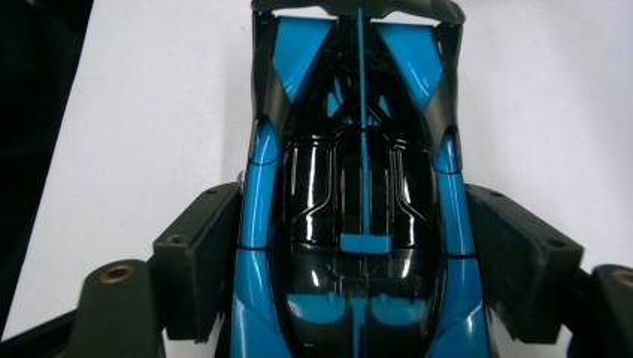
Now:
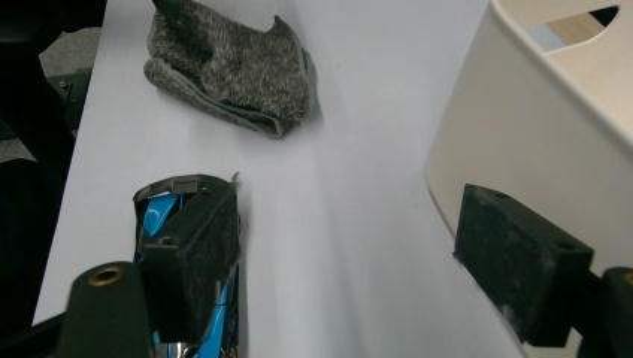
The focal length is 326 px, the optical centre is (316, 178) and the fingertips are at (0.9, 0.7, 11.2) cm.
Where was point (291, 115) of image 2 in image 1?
out of view
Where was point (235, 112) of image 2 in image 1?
out of view
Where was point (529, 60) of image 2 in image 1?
out of view
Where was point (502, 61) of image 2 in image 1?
out of view
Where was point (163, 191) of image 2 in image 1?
[309, 5]
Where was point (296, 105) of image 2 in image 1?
out of view
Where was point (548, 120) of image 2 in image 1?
out of view
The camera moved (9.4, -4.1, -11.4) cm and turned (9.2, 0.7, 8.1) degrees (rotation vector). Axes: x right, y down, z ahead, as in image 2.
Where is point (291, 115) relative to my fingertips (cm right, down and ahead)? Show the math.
In image 1: out of view, so can't triangulate
Estimated depth ≈ 27.0 cm
Right of the camera = (x - centre x) · depth / focal length = (291 - 316) · 27.0 / 326 = -2.1 cm
Down from the camera = (y - centre y) · depth / focal length = (115 - 178) · 27.0 / 326 = -5.2 cm
From the fingertips = (right, down, depth) - fingertips = (-2.1, -5.2, 27.0) - (0.9, 0.7, 11.2) = (-3.0, -5.9, 15.8) cm
If I closed now, would that point be between the fingertips? no
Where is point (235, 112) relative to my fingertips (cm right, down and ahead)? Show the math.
In image 1: out of view, so can't triangulate
Estimated depth ≈ 28.0 cm
Right of the camera = (x - centre x) · depth / focal length = (235 - 316) · 28.0 / 326 = -7.0 cm
Down from the camera = (y - centre y) · depth / focal length = (112 - 178) · 28.0 / 326 = -5.7 cm
From the fingertips = (right, down, depth) - fingertips = (-7.0, -5.7, 28.0) - (0.9, 0.7, 11.2) = (-7.9, -6.4, 16.8) cm
If I closed now, would that point be between the fingertips? no
